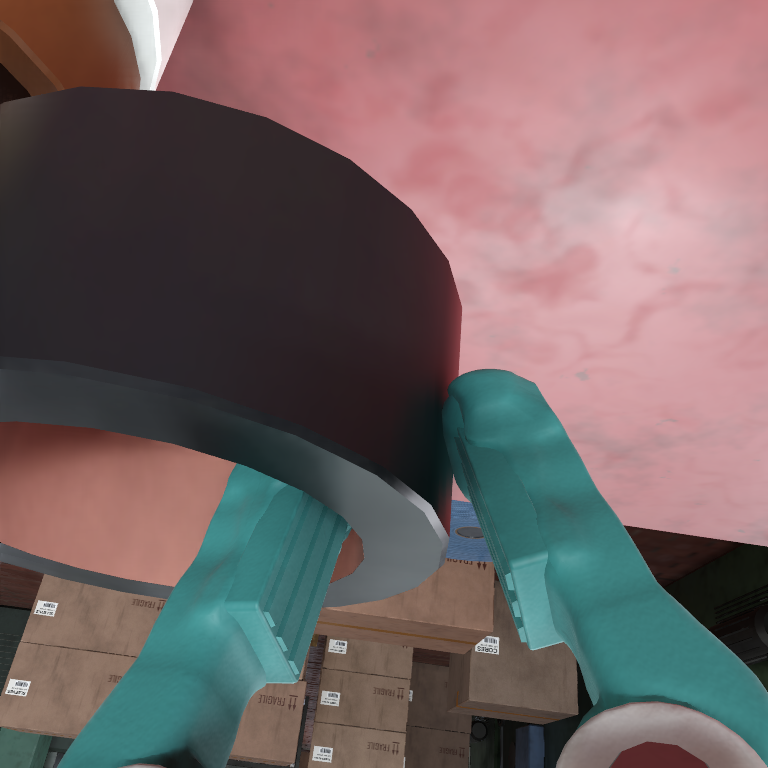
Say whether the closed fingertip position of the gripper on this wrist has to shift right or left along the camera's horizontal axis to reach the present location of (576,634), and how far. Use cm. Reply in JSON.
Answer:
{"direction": "right", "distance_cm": 1.8}

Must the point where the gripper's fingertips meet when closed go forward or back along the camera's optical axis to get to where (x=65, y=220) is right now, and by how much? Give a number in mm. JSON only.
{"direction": "back", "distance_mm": 34}

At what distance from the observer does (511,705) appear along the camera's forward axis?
3.166 meters

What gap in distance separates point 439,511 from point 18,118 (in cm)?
8.4

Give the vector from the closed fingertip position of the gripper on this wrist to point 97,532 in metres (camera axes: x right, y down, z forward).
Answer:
(-0.065, 0.022, 0.031)

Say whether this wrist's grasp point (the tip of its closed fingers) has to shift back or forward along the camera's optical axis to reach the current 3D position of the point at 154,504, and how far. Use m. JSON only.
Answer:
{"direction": "forward", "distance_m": 0.039}

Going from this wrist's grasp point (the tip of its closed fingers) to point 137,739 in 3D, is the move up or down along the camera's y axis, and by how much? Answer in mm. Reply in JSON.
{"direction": "down", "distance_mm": 28}

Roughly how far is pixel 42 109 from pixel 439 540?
8.6cm

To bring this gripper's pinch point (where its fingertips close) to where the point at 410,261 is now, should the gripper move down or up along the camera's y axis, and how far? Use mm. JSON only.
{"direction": "up", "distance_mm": 30}

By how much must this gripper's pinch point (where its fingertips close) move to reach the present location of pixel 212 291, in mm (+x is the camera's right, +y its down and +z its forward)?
(-24, -22, -36)

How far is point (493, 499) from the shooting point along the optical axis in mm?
93

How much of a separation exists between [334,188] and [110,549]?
96 millimetres

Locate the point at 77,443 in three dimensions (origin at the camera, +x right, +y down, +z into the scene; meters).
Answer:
(-0.067, 0.013, 0.157)

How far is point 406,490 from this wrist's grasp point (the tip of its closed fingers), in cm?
2.6

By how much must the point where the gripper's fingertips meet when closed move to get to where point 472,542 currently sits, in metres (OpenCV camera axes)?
(0.215, 0.381, 1.634)

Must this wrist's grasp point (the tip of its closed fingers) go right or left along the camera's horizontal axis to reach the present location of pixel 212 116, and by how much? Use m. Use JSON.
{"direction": "left", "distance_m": 0.027}

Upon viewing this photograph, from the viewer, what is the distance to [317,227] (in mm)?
99

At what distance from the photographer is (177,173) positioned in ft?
0.309

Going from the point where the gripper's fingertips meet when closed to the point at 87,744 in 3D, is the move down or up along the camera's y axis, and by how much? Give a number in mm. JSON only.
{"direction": "down", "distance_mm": 29}

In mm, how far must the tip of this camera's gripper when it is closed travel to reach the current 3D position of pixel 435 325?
22
